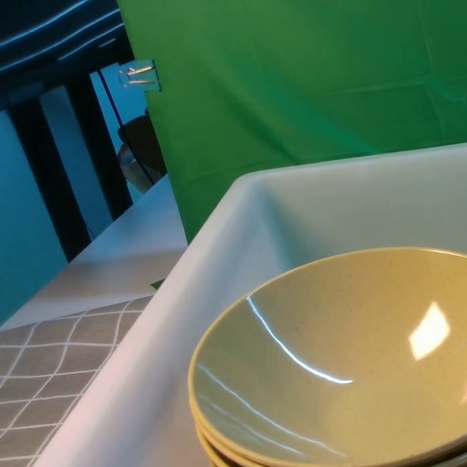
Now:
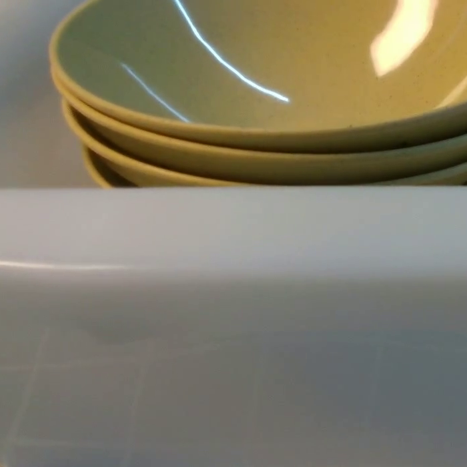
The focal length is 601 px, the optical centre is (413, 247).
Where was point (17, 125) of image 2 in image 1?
[173, 453]
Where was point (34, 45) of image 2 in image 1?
[180, 387]
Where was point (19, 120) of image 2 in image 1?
[174, 449]
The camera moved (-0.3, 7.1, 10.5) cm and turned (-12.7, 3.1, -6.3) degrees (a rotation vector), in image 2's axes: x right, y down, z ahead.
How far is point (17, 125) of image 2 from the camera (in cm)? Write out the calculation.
Match in image 1: (173, 453)
Lens distortion: small
Without the rotation = (173, 453) rotated by (12.7, -3.1, 6.3) degrees = (132, 288)
Disparity in y = 288 - 125 = 163 px
Pixels from centre = 288 - 247 = 41 px
Depth = (focal length * move down - pixels from centre * move ahead) / disparity = (601 * 7.1 - 41 * 10.5) / 163 = (4267.1 - 430.5) / 163 = 3836.6 / 163 = 23.5 cm
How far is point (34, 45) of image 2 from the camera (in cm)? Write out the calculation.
Match in image 1: (180, 387)
Lens distortion: small
Without the rotation = (180, 387) rotated by (12.7, -3.1, 6.3) degrees = (141, 225)
Disparity in y = 225 - 45 = 180 px
Pixels from centre = 225 - 247 = -22 px
Depth = (focal length * move down - pixels from centre * move ahead) / disparity = (601 * 7.1 - (-22) * 10.5) / 180 = (4267.1 - (-231)) / 180 = 4498.1 / 180 = 25.0 cm
